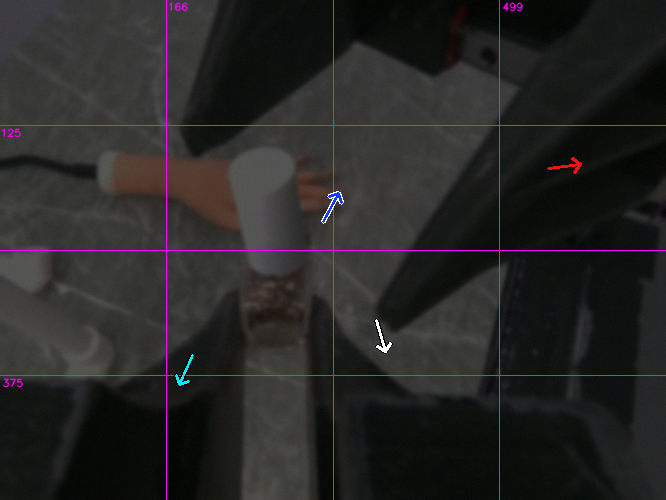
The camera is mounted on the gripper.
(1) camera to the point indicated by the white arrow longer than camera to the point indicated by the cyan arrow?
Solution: yes
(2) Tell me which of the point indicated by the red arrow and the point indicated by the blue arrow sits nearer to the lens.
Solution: the point indicated by the red arrow
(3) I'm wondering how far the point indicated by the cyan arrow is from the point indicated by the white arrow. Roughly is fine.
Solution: 364mm
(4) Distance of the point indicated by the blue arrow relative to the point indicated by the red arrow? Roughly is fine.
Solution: 389mm
